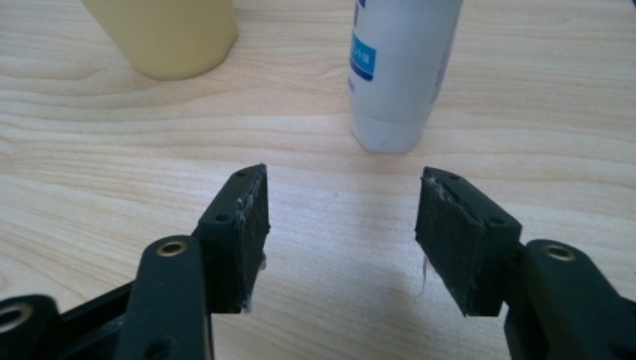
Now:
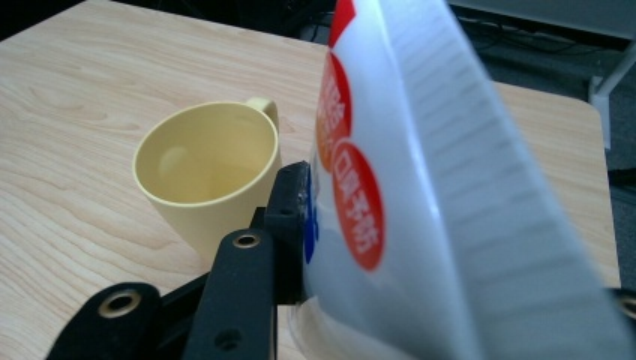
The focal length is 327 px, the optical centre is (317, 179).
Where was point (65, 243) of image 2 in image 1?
out of view
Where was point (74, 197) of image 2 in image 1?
out of view
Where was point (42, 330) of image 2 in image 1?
out of view
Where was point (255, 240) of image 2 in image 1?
on the gripper
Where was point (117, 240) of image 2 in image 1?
[27, 80]
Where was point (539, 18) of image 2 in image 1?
out of view
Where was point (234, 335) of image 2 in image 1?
on the gripper
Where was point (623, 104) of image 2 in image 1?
out of view
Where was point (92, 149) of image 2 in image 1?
out of view
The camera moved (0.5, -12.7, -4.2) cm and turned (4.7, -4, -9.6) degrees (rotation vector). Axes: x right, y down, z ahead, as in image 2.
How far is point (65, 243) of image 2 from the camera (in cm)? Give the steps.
Same point in image 1: out of view, so can't triangulate
Depth ≈ 27.1 cm
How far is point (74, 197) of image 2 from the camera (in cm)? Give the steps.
Same point in image 1: out of view, so can't triangulate
Depth ≈ 30.1 cm
